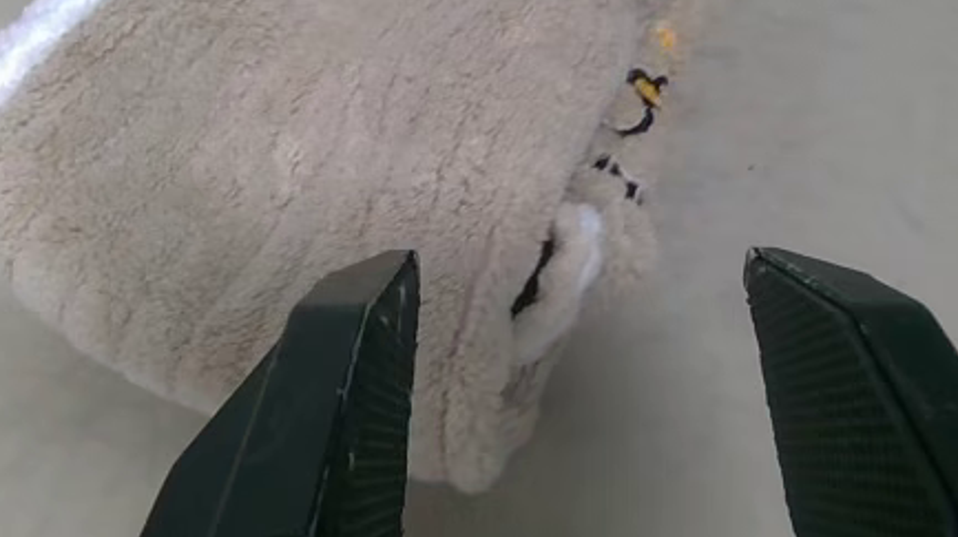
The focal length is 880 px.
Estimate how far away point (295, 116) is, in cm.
15.3
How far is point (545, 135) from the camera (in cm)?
14.1
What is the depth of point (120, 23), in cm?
15.1
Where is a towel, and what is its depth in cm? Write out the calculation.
Pixel: (348, 93)
Edges: (31, 3), (644, 199)
Apparent span = sqrt((644 - 31)^2 + (199 - 3)^2) = 644 px
Actual span ≈ 11.2 cm
Distance = focal length * actual span / apparent span = 880 * 11.2 / 644 = 15.3 cm
